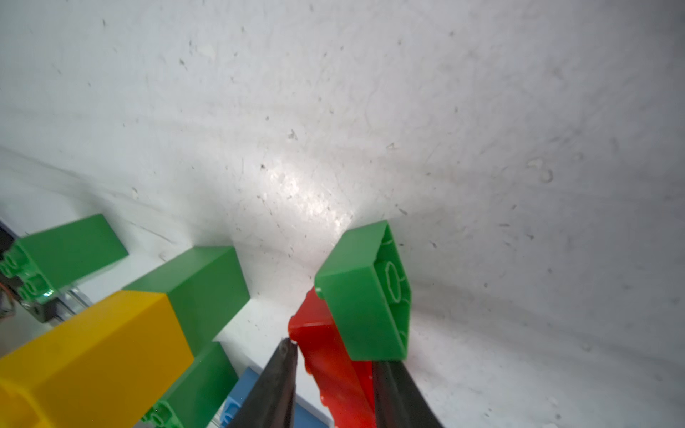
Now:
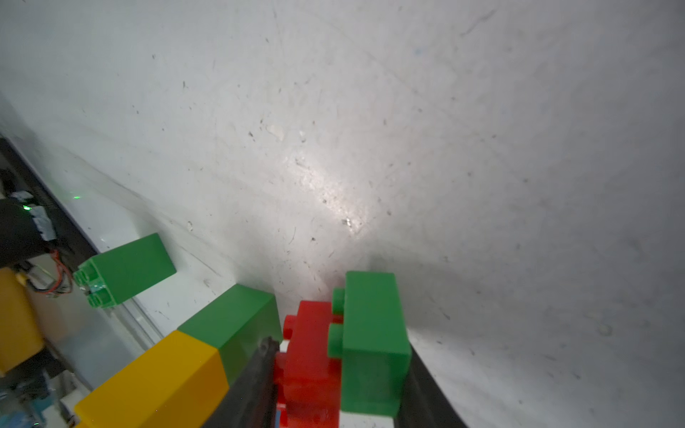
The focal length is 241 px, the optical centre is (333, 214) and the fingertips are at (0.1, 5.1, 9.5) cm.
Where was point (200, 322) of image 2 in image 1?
[147, 280]
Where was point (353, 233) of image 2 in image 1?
[300, 146]
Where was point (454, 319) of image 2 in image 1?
[411, 213]
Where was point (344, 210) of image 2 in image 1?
[288, 123]
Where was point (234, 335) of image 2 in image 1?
[187, 280]
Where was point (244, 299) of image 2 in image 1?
[200, 254]
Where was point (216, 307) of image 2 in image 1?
[166, 266]
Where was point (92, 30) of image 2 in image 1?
out of view
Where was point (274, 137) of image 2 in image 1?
[206, 58]
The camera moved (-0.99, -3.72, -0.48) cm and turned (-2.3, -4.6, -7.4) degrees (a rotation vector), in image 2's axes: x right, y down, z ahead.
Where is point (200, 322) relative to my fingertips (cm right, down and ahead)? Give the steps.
In image 1: (147, 280)
Lens distortion: small
Without the rotation = (147, 280) rotated by (2.3, 4.6, 7.4) degrees = (172, 245)
Parallax in y = 245 - 322 = -77 px
Pixels from centre = 245 - 214 = 31 px
Depth = (focal length * move down - pixels from centre * move ahead) / parallax = (241 * (-3.72) - 31 * (-0.48)) / (-77) = (-896.52 - (-14.88)) / (-77) = -881.64 / (-77) = 11.4 cm
Right of the camera: about -6.3 cm
Down from the camera: about 4.8 cm
From the fingertips = (right, down, depth) - fingertips = (-6.3, 4.8, 11.4) - (0.1, 5.1, 9.5) = (-6.4, -0.3, 1.9) cm
Between the fingers? no
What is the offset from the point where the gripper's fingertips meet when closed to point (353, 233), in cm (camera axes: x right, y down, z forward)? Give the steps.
In image 1: (300, 146)
Lens distortion: small
Without the rotation = (300, 146) rotated by (2.3, 4.6, 7.4) degrees = (329, 133)
Parallax in y = 133 - 233 = -100 px
Pixels from centre = 133 - 214 = -81 px
Depth = (focal length * move down - pixels from centre * move ahead) / parallax = (241 * (-3.72) - (-81) * (-0.48)) / (-100) = (-896.52 - 38.88) / (-100) = -935.4 / (-100) = 9.4 cm
Right of the camera = (x - centre x) * depth / focal length = (353 - 333) * 9.4 / 241 = 0.8 cm
Down from the camera = (y - centre y) * depth / focal length = (233 - 214) * 9.4 / 241 = 0.7 cm
From the fingertips = (right, down, depth) - fingertips = (0.8, 0.7, 9.4) - (0.1, 5.1, 9.5) = (0.7, -4.4, -0.1) cm
Between the fingers? no
